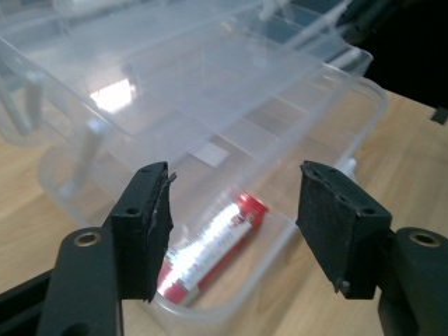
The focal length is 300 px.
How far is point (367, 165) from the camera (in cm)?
39.2
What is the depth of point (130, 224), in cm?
7.1
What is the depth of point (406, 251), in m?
0.061
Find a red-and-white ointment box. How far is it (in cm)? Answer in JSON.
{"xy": [193, 263], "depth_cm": 26.0}
